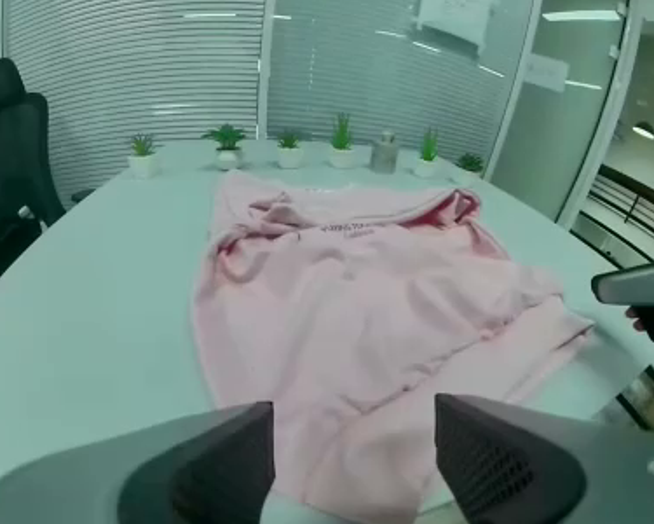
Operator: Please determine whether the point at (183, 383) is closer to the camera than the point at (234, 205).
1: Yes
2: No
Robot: 1: Yes
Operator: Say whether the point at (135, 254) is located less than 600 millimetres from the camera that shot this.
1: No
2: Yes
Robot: 2: Yes
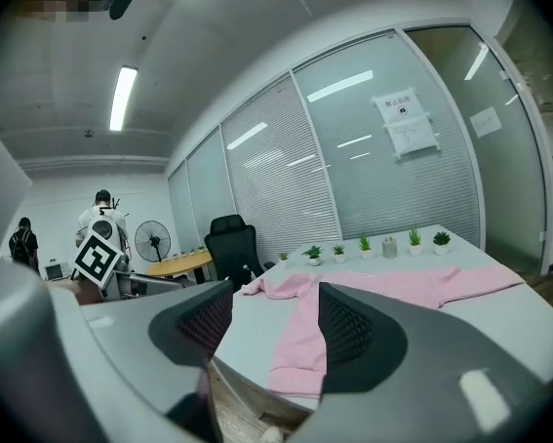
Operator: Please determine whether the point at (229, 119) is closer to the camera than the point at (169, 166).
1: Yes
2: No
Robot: 1: Yes
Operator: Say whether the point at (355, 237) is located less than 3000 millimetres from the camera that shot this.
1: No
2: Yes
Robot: 2: Yes
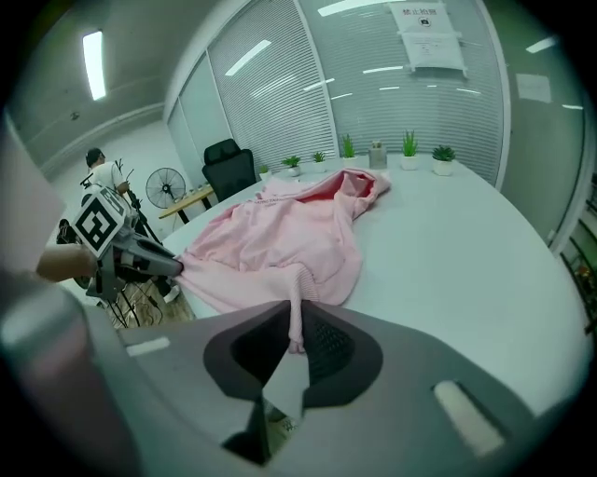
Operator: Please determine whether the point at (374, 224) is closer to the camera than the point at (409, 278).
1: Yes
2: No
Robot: 2: No
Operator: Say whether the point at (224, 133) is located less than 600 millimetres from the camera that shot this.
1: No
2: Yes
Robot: 1: No
